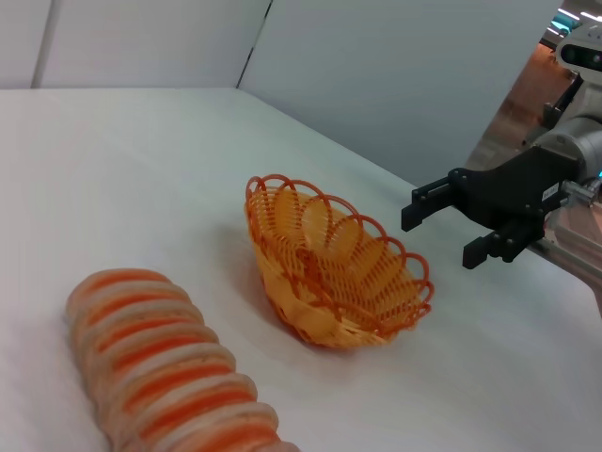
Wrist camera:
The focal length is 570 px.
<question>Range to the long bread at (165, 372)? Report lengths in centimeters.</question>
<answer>about 24.6 cm</answer>
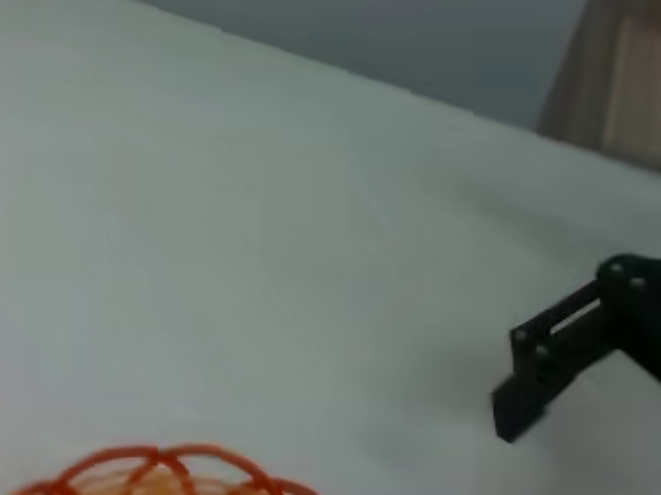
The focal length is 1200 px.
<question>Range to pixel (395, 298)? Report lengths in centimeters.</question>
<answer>about 59.5 cm</answer>
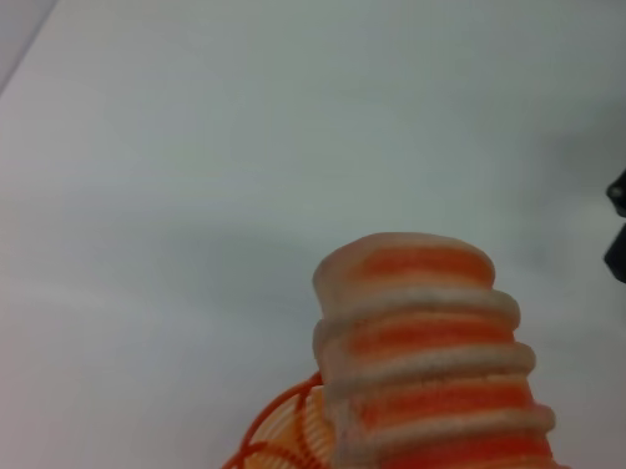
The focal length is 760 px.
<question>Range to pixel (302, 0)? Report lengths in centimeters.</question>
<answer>about 56.0 cm</answer>
